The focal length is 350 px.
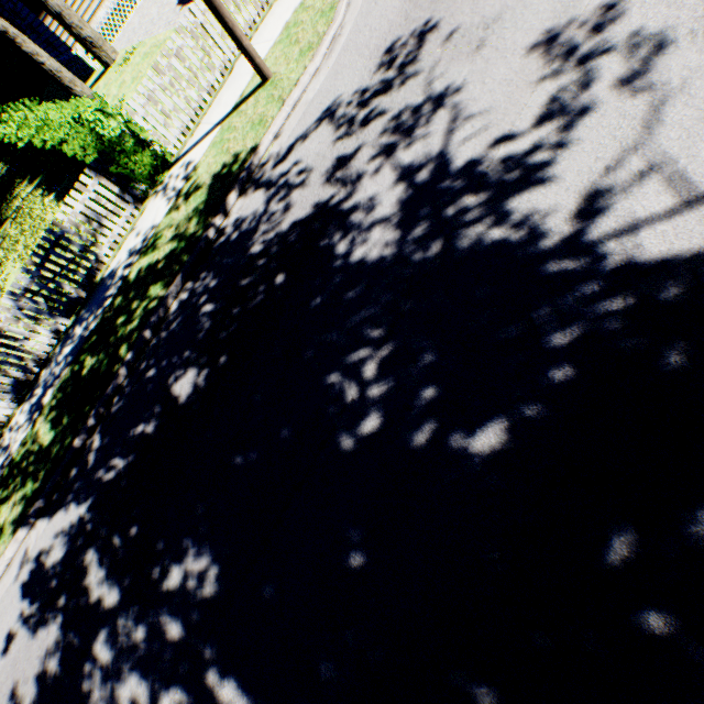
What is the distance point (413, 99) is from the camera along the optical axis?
4.88 m

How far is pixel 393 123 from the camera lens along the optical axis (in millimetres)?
4922

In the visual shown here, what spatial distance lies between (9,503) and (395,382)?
8.14 meters

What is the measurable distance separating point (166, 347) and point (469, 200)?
204 inches

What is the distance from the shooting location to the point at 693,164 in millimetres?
2850

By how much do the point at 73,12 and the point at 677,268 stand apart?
2408 cm

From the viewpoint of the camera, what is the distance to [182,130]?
333 inches

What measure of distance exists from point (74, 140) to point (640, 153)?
381 inches

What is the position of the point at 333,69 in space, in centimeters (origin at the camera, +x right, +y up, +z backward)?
(-32, 503, -627)

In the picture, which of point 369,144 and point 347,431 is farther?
point 369,144

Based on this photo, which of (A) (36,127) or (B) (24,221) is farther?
(B) (24,221)

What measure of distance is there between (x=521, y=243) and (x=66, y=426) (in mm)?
8093

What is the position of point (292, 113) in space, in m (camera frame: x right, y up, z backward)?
(-1.11, 4.40, -6.51)

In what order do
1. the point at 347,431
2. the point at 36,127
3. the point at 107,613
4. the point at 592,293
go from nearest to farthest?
the point at 592,293
the point at 347,431
the point at 107,613
the point at 36,127

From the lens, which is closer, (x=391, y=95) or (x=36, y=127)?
(x=391, y=95)

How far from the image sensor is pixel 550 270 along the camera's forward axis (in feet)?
10.3

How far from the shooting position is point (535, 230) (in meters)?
3.34

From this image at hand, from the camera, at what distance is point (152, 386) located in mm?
5801

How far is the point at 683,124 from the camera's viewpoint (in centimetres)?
299

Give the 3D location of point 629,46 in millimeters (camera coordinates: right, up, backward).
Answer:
(2745, 3017, -3479)

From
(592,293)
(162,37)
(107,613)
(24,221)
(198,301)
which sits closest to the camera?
(592,293)

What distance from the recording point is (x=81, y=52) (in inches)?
703

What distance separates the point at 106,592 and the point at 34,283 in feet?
21.9
